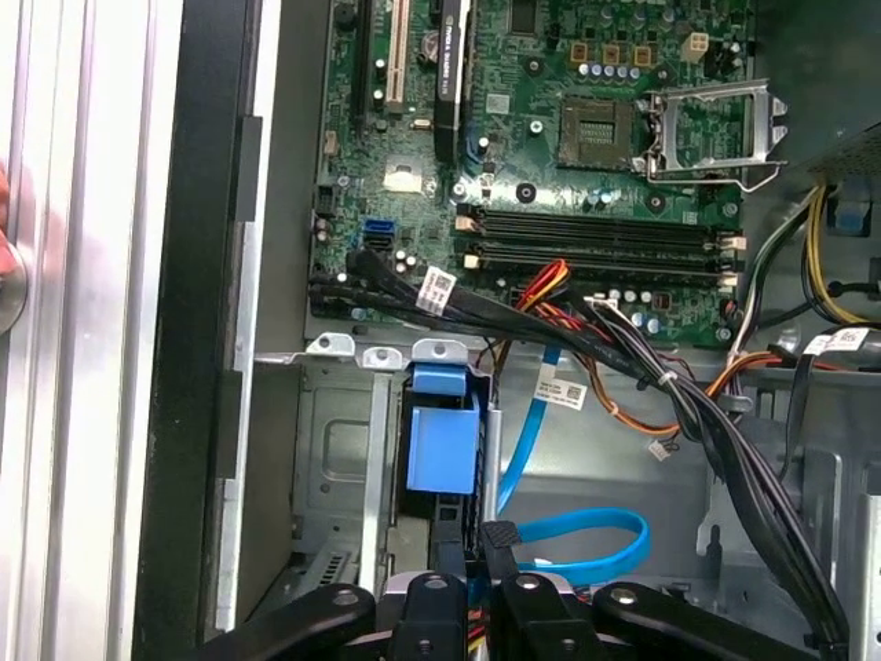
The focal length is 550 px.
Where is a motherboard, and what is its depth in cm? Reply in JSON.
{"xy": [497, 145], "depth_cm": 31.6}
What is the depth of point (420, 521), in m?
0.176
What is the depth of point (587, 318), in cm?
26.4
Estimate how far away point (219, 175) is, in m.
0.156
